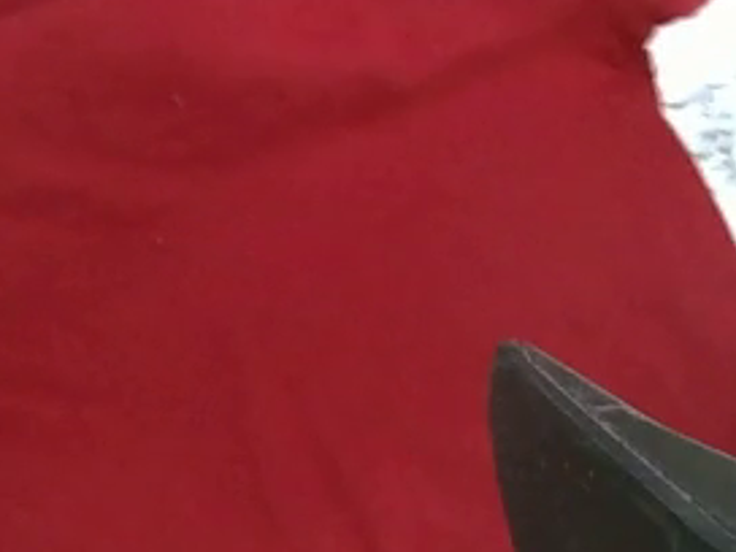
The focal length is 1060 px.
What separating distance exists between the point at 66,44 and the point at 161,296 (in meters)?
0.091

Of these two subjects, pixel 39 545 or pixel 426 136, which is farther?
pixel 426 136

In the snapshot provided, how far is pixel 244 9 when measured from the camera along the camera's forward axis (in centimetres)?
37.2

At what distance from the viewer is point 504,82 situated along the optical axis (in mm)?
409

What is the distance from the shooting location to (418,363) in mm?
397

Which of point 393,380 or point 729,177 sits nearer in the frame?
point 393,380

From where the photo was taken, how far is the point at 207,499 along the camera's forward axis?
0.369m

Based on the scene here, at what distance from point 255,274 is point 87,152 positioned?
0.073 meters

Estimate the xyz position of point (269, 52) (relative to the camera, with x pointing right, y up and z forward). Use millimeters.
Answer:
(-36, 80, 375)

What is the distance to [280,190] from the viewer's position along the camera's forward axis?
378mm

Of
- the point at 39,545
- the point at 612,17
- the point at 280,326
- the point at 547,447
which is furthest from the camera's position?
the point at 612,17

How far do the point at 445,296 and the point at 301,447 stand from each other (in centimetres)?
7.7

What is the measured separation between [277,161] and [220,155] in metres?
0.021

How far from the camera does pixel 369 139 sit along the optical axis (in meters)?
0.389

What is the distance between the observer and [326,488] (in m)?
0.385

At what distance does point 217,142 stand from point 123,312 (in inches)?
2.69

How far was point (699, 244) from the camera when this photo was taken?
442 mm

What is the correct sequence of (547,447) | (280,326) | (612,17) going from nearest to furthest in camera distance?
1. (547,447)
2. (280,326)
3. (612,17)

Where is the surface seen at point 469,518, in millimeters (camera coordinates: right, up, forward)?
(36, -90, 404)

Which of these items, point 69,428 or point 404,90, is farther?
point 404,90

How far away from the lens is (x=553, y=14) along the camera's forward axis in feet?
1.367

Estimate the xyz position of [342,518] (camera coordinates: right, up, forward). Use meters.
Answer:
(-0.010, -0.087, 0.387)

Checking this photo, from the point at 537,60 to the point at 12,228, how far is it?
20.8cm
